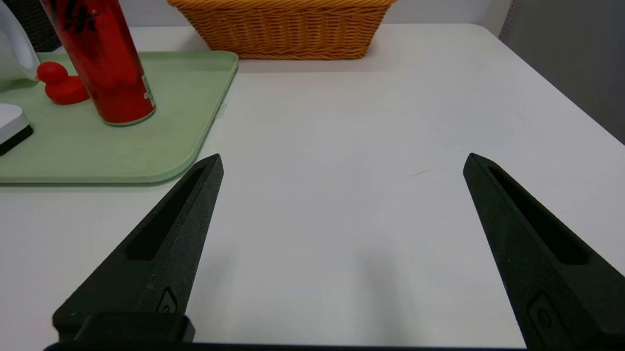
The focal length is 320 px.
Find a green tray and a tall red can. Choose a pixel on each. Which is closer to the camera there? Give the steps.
Green tray: pixel (79, 150), depth ≈ 30.0 cm
Tall red can: pixel (88, 21), depth ≈ 26.1 cm
Comparison: 26.1 < 30.0
Answer: tall red can
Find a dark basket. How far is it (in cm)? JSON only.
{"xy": [35, 27], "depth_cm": 46.4}
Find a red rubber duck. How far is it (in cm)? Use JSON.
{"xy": [66, 91], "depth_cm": 35.4}
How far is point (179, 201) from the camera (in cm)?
9.3
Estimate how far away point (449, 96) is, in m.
0.370
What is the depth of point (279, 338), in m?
0.175
